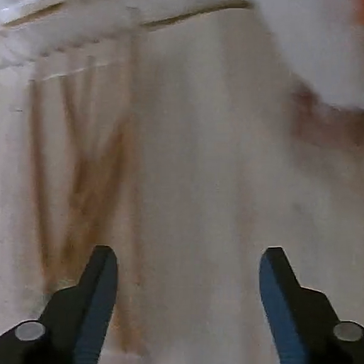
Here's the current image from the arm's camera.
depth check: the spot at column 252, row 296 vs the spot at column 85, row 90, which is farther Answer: The spot at column 85, row 90
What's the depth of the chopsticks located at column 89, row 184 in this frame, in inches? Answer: 11.1 in
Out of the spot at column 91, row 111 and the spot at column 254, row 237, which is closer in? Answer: The spot at column 254, row 237
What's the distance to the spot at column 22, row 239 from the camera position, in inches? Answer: 11.5 in
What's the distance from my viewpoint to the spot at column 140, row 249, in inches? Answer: 10.3 in
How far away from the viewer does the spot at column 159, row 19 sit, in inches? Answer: 11.5 in
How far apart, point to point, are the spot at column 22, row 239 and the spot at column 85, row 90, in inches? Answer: 5.1 in
